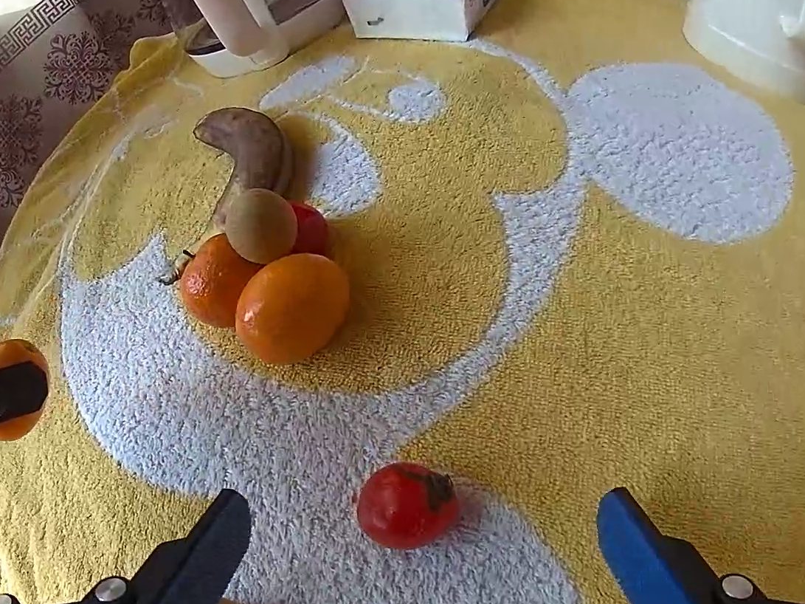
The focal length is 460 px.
the red tomato-like fruit located at (406, 506) grip opening: 1.2 inches
the red tomato-like fruit located at (406, 506)/the towel closer to camera: the red tomato-like fruit
